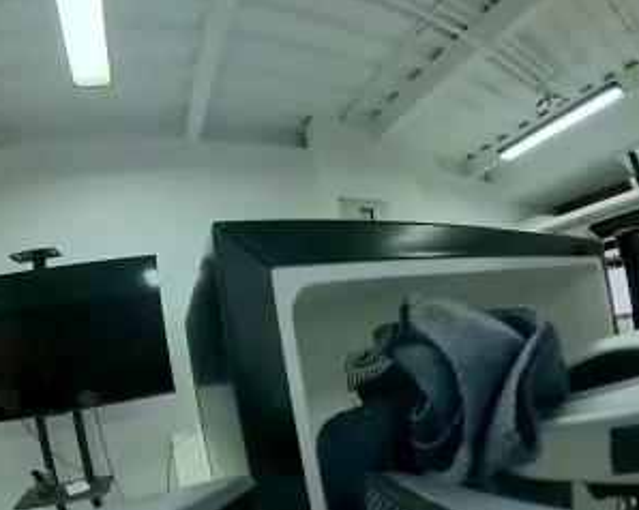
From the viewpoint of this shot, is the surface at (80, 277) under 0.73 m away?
no

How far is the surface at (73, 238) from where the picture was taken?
roughly 1.76 m

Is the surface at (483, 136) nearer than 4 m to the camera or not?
yes

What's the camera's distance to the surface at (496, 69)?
roughly 2.22 m

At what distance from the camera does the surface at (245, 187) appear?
roughly 2.38 m

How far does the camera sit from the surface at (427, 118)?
roughly 2.79 m

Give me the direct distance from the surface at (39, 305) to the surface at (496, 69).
roughly 3.29 m

